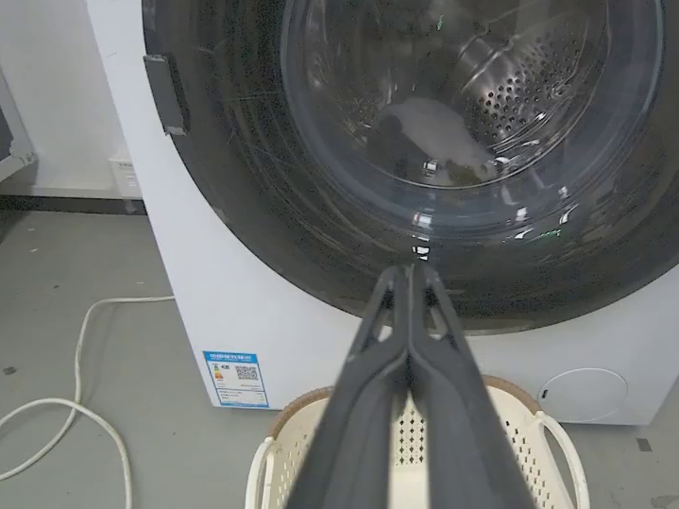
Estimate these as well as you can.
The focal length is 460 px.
The photo places the spot at column 657, row 262 at a depth of 14.3 inches.
From the camera's viewpoint, the farther of the spot at column 141, row 506 and the spot at column 364, row 48 is the spot at column 141, row 506.
Between the spot at column 181, row 119 and the spot at column 121, row 240, the one lying at greater depth is the spot at column 121, row 240.
The depth of the spot at column 356, row 246 is 17.8 inches.
In camera coordinates, the spot at column 575, row 7 has a depth of 13.9 inches.
